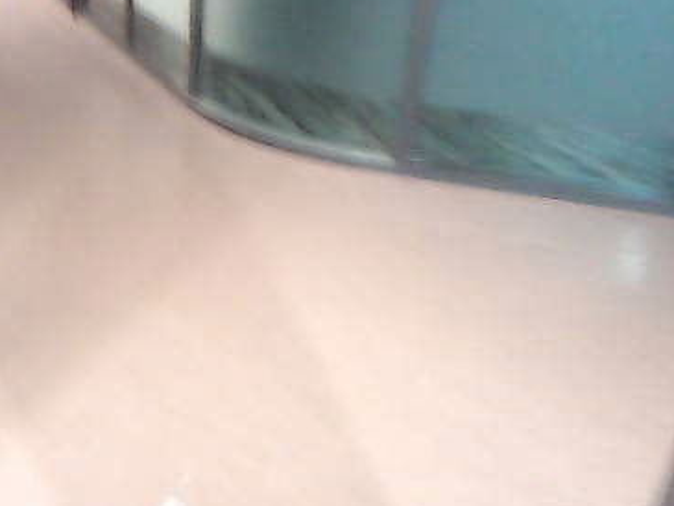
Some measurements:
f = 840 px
How far would I have to move to get from the floor seen at (226, 372) to point (15, 96) in a straight line?

about 1.81m

Which is closer to the camera if you compare point (15, 96) and the floor seen at (226, 372)?

the floor seen at (226, 372)

Which would the camera see as farther away: point (65, 159) or point (292, 464)?

point (65, 159)

Next, the distance between point (281, 287) and point (172, 37).

about 1.60m

Please report the distance between the lens and point (506, 119).

about 2.76m

Roughly how far is point (65, 159) from point (482, 139) in the actual scene?

about 1.36m

Between point (172, 37) and point (281, 287), what's closest to the camera?

point (281, 287)

